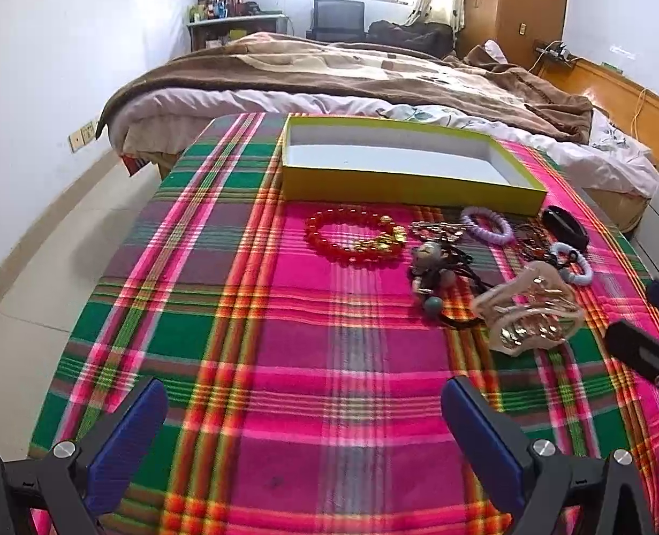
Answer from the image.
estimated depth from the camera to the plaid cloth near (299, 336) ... 18.6 cm
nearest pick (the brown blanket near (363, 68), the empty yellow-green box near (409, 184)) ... the empty yellow-green box
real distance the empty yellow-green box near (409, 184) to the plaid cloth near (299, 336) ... 17.2 cm
